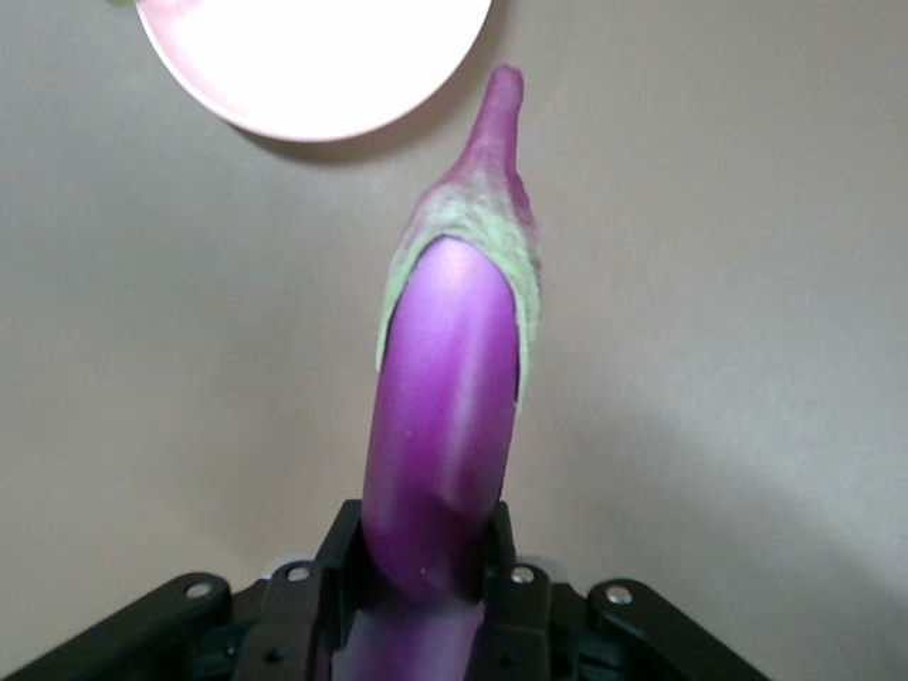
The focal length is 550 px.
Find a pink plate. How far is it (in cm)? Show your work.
Location: (314, 65)
Opposite edges: (169, 71), (454, 71)
Span in the image = 454 - 169 = 285 px
Real span ~ 15.3 cm
Depth = focal length * real span / span in the image = 550 * 15.3 / 285 = 29.5 cm
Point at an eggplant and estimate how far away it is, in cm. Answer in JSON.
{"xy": [447, 383], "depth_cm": 10.9}
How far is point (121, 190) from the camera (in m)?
0.32
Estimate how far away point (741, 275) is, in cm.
30.6
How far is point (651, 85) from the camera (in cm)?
30.0
